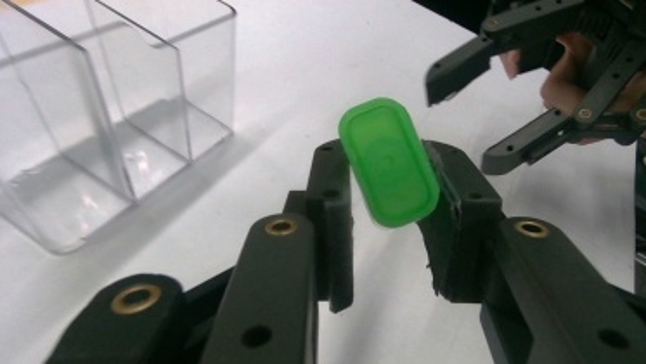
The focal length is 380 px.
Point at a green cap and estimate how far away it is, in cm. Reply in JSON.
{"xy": [388, 162], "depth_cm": 9.3}
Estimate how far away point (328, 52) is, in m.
0.36
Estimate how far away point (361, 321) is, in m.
0.20
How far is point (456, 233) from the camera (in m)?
0.09
